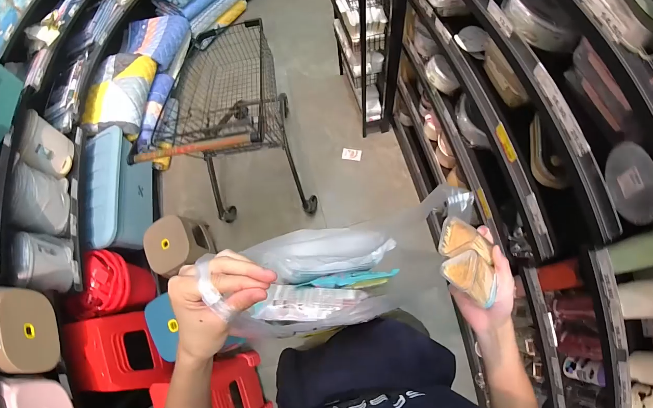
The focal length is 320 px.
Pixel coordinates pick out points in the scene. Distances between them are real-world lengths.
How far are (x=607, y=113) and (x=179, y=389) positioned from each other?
0.753 meters

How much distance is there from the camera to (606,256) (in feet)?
1.282

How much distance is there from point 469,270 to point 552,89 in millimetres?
385

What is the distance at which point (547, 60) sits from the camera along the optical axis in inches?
18.95

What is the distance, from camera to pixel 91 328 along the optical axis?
3.110 ft

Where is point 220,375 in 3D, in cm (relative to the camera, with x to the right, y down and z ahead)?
(-45.0, 70.9, 113.3)

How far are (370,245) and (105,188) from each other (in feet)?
4.583

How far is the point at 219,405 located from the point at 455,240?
1.146m

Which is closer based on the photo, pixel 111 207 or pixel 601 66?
pixel 601 66

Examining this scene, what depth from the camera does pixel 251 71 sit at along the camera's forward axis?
1616 mm

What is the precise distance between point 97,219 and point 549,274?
180.4cm

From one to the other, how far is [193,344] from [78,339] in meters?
1.202

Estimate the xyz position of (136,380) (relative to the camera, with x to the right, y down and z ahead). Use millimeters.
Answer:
(-790, 721, 988)

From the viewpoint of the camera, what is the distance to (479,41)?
2.387 feet

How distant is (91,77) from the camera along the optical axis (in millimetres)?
1420

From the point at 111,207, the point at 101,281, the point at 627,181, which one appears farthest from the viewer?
the point at 111,207

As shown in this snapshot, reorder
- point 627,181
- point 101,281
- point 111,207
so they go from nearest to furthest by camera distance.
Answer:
point 627,181, point 101,281, point 111,207

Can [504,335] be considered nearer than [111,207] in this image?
Yes

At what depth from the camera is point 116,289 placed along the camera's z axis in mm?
1191

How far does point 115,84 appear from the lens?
4.999ft

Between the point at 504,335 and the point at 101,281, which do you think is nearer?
the point at 504,335

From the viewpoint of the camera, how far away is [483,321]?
1.231 feet

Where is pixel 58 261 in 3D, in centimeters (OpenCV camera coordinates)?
(-112.2, 24.3, 96.4)
